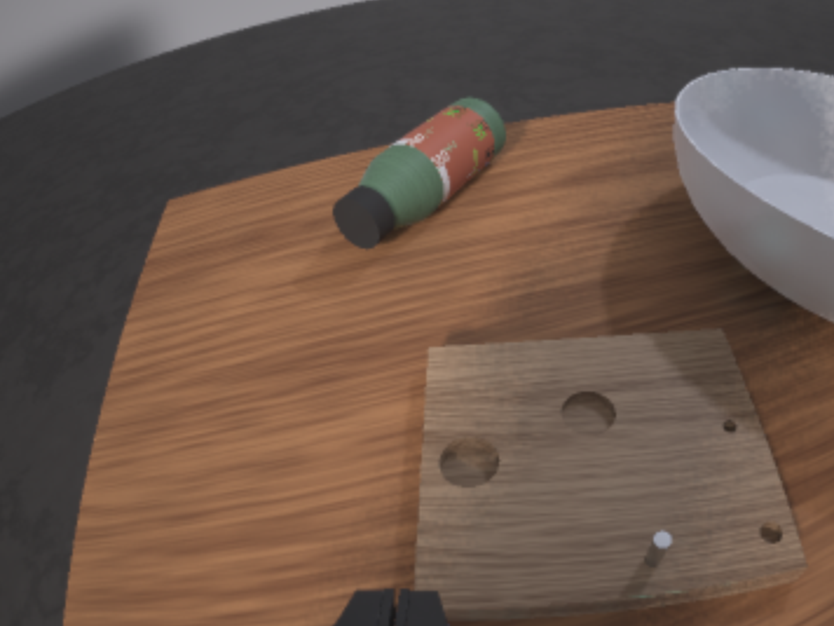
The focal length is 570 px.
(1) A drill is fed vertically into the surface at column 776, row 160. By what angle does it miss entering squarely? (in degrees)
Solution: 35
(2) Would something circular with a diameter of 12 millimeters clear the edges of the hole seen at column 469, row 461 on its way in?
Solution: yes
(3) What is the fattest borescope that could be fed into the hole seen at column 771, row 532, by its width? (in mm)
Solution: 8
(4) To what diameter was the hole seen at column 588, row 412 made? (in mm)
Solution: 19
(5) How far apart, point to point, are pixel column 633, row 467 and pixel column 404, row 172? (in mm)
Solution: 182
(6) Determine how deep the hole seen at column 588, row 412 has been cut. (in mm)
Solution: 5
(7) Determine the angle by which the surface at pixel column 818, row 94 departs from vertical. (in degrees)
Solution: 8
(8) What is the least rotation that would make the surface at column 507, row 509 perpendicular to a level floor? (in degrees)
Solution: 90
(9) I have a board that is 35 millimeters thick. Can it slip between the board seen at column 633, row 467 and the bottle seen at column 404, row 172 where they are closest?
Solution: yes
